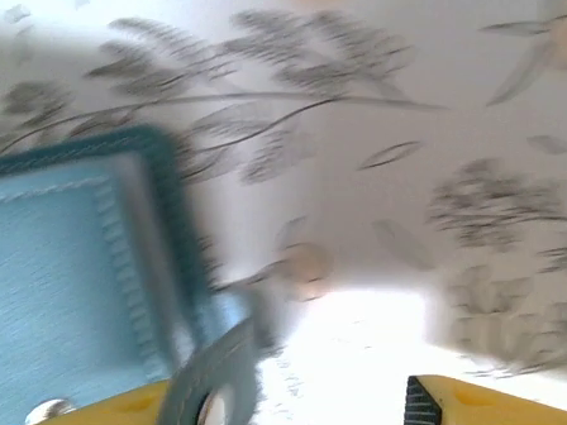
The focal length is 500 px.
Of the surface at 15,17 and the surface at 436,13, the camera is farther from the surface at 15,17.
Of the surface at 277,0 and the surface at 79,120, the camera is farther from the surface at 79,120.
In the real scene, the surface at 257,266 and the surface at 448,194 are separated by 0.045 meters, point to point.
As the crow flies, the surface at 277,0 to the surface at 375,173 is 0.038 meters.
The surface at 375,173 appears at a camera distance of 0.098 meters.
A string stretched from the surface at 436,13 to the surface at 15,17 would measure 0.094 meters.
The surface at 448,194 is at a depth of 0.094 meters.
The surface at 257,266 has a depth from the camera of 0.112 meters.
